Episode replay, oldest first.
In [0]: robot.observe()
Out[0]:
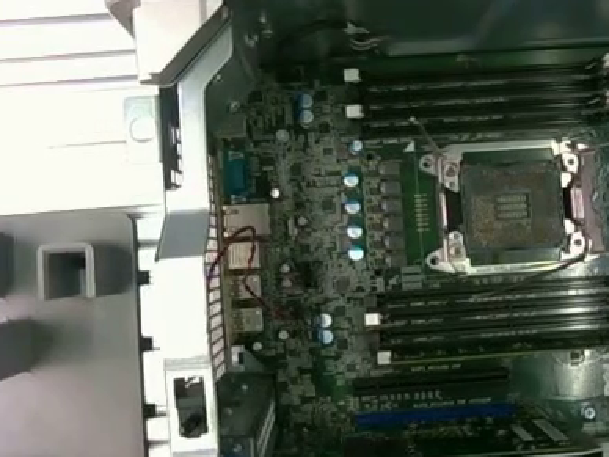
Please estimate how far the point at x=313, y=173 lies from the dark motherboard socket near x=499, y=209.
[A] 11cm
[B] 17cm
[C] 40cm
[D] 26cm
A
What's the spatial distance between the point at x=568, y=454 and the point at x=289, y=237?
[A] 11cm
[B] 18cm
B
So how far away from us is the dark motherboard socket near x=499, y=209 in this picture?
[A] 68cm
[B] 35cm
B
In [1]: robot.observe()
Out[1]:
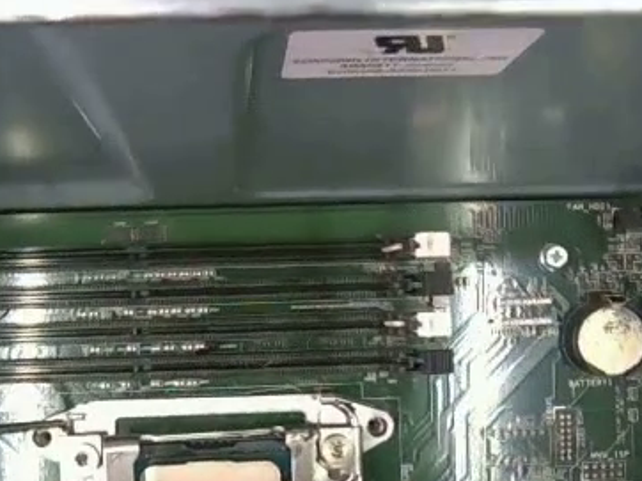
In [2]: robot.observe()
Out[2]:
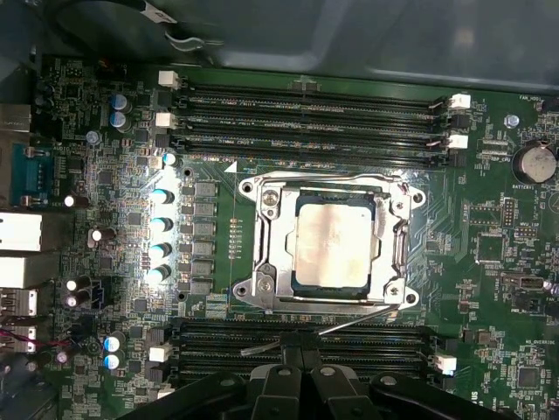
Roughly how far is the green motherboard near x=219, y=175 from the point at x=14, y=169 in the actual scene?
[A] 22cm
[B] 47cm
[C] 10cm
C
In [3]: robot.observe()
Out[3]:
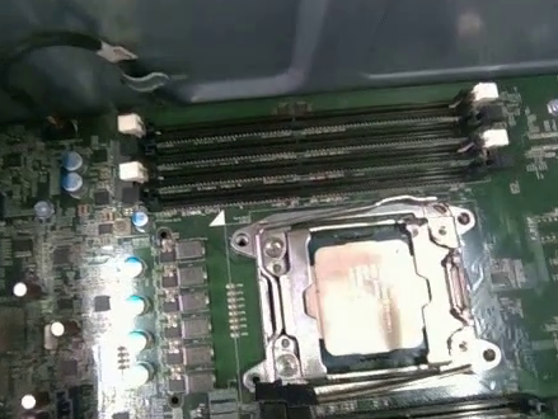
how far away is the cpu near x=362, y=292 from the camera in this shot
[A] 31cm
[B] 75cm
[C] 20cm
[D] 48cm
C
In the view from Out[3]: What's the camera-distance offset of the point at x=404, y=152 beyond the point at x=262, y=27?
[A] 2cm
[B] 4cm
B
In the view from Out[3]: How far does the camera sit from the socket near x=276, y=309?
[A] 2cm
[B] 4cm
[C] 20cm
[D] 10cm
C
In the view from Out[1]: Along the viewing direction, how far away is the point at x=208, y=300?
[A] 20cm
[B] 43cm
A
